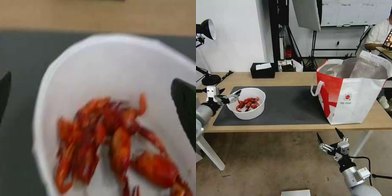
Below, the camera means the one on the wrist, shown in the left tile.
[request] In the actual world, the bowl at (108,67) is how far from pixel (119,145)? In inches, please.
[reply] around 3.1 inches
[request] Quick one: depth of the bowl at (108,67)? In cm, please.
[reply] around 28.4 centimetres
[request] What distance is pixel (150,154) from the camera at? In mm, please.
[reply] around 269 millimetres
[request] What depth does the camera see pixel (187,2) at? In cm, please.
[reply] around 64.7 centimetres
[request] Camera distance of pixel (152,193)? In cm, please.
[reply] around 26.5 centimetres
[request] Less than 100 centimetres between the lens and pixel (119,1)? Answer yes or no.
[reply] yes
